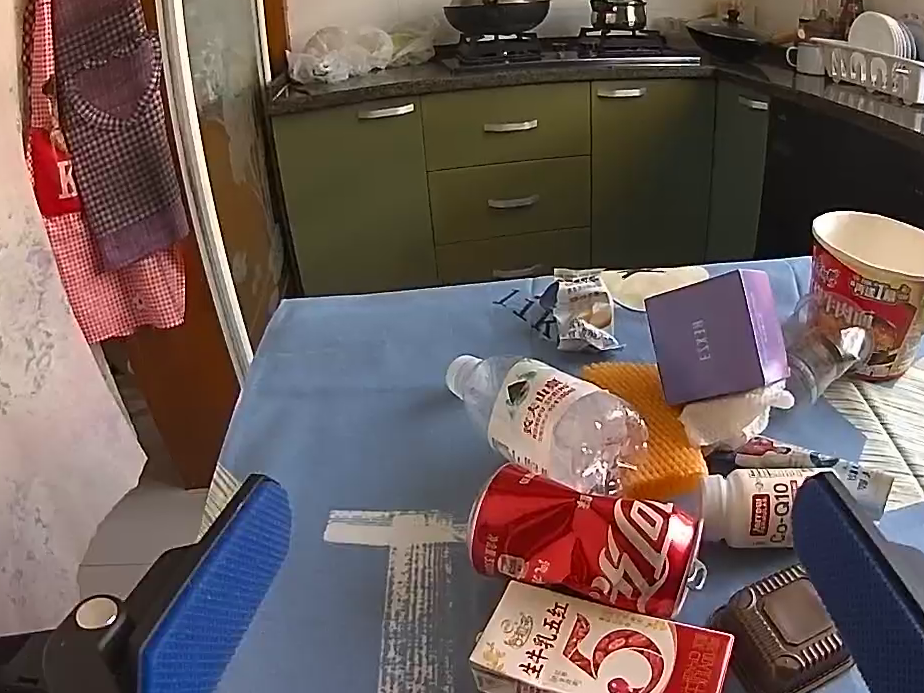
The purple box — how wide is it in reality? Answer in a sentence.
The estimated width of the purple box is 8.9 cm.
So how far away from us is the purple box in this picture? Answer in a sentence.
The depth of the purple box is 39.2 cm.
